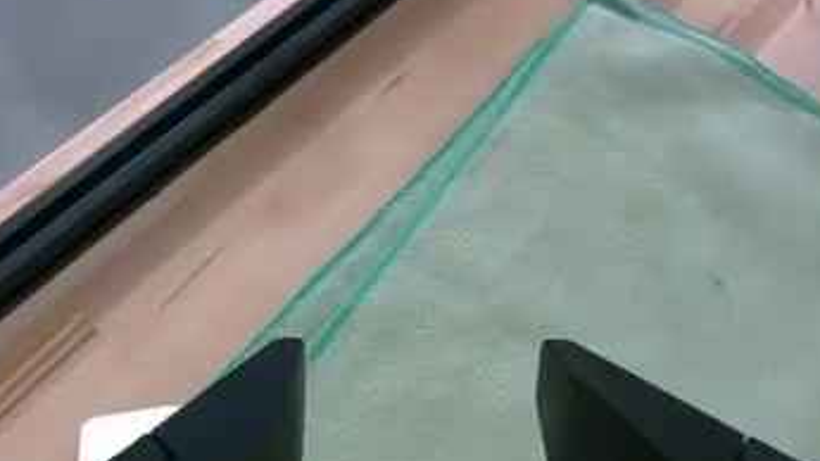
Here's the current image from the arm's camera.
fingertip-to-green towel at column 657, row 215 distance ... 23.1 cm
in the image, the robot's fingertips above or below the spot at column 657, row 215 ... below
